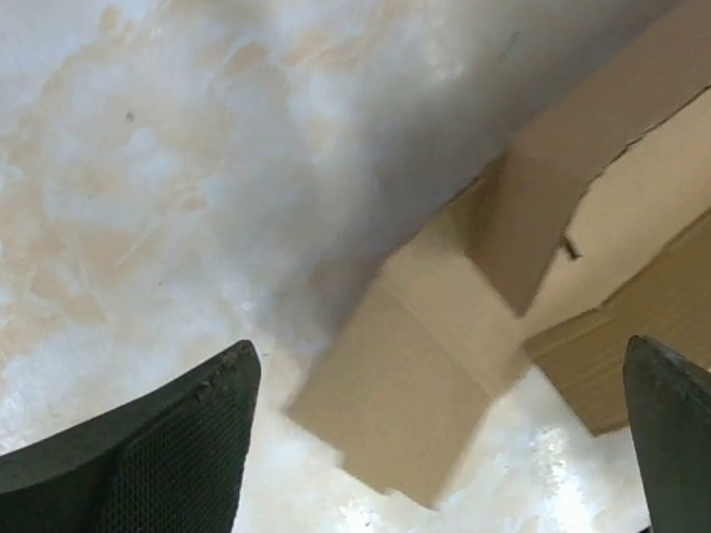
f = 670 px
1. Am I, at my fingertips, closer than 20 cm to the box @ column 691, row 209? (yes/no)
yes
